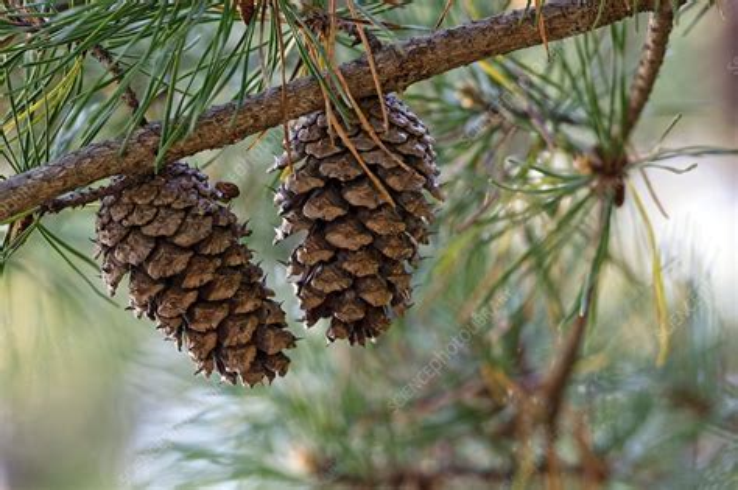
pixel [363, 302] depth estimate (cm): 45
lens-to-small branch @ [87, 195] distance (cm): 44
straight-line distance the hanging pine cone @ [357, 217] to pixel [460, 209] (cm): 19
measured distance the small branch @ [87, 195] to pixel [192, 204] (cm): 3
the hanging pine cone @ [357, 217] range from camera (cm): 45
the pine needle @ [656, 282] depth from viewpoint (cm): 56
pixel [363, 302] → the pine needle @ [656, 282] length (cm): 15
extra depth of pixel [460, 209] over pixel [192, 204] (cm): 19
